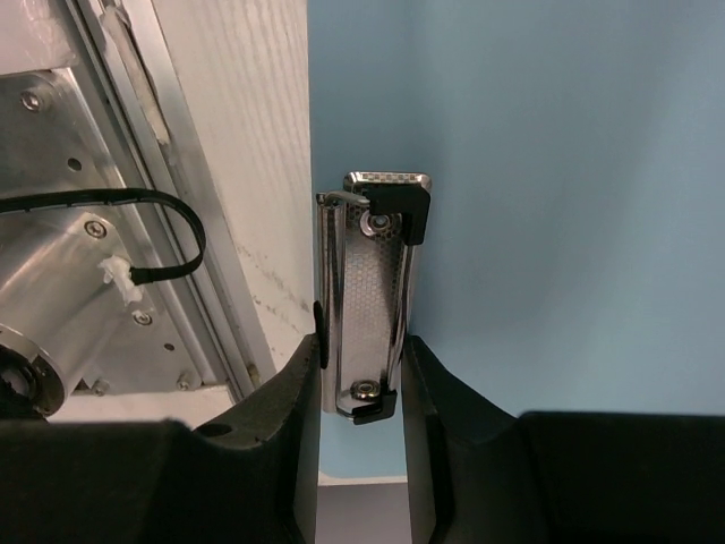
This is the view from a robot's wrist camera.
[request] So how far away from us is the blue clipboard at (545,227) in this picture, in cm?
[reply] 12.1 cm from the camera.
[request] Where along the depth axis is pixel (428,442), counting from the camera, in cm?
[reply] Its depth is about 7.4 cm.
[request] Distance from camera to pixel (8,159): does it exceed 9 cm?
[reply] yes
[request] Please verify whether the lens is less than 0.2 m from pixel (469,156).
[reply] yes
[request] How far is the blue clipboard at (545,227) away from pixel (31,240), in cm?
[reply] The distance is about 21.7 cm.
